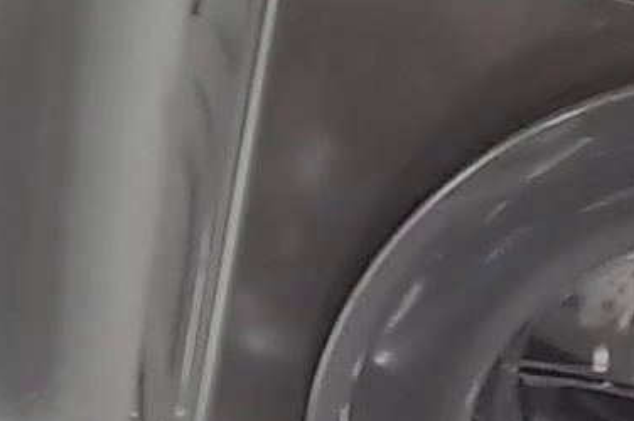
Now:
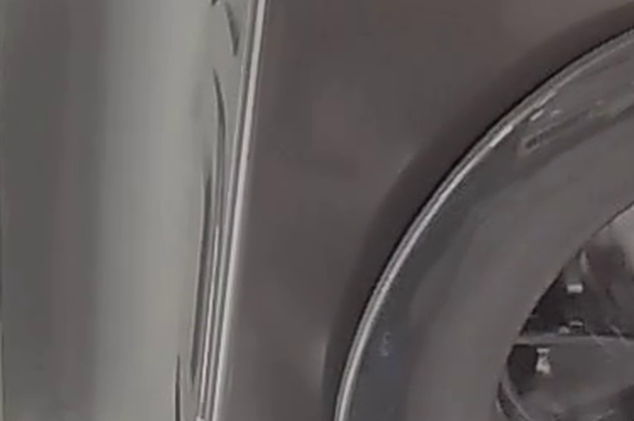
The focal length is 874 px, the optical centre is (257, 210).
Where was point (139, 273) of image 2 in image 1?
[105, 264]
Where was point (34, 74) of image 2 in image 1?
[15, 72]
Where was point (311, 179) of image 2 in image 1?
[299, 200]
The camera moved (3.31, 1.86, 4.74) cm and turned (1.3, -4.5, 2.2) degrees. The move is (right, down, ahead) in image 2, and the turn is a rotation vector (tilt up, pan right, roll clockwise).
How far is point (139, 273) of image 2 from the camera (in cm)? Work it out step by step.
In image 1: (105, 264)
Lens distortion: small
Corrected for the turn = (105, 264) rotated by (-1.3, 4.5, -2.2) degrees = (177, 288)
Shift in x = 177 - 139 = 38 px
Pixels from centre = 177 - 257 = -80 px
Depth = (focal length * move right - pixels from centre * move ahead) / shift = (874 * 3.31 - (-80) * 4.74) / 38 = (2892.94 - (-379.2)) / 38 = 3272.14 / 38 = 86.1 cm
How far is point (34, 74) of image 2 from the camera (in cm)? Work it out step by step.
In image 1: (15, 72)
Lens distortion: too large to triangulate
Estimated depth ≈ 77.5 cm
